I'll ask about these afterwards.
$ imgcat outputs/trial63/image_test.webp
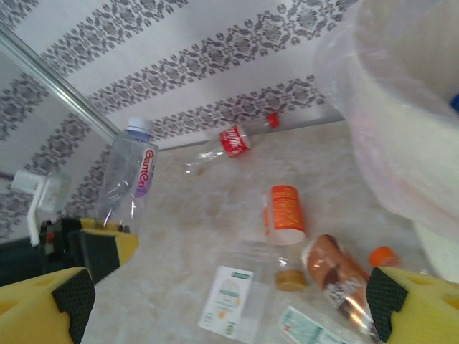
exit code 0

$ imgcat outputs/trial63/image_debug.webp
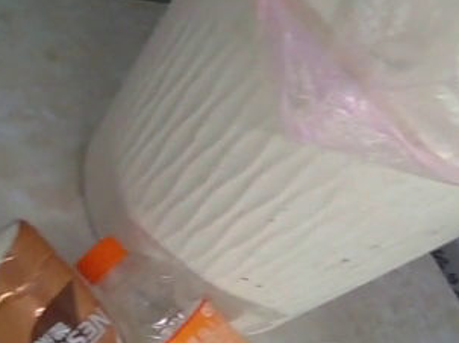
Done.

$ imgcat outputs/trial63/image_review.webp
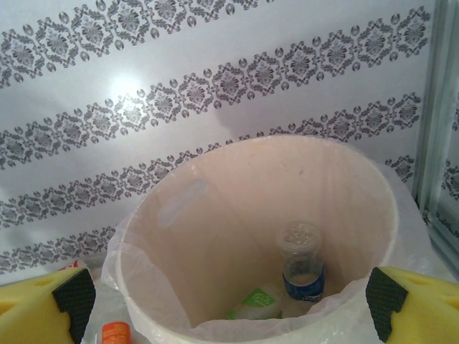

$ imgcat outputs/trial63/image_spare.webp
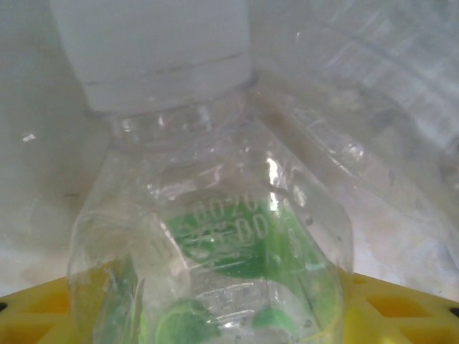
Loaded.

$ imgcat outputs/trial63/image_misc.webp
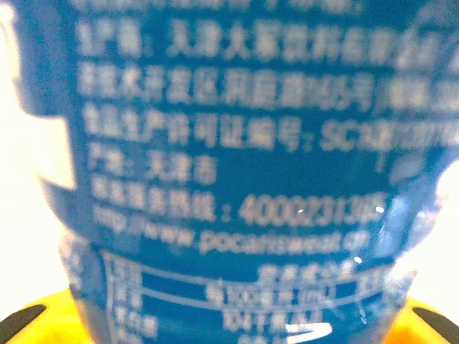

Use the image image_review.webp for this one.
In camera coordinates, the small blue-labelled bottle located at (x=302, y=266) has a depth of 39.9 cm.
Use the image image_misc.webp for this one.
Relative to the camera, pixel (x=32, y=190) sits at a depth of 13.1 cm.
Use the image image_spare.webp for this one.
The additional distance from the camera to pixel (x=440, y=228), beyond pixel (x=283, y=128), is 3.4 cm.
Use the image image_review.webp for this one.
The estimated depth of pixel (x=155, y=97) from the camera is 48.1 cm.
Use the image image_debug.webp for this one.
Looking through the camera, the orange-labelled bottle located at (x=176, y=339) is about 34.8 cm away.
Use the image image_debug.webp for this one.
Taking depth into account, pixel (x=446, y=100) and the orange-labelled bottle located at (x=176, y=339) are 20.5 cm apart.
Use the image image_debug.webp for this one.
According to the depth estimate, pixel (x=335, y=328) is 50.5 cm from the camera.
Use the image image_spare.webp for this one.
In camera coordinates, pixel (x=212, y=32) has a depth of 8.0 cm.
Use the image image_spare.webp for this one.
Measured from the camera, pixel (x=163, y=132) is 8.9 cm away.
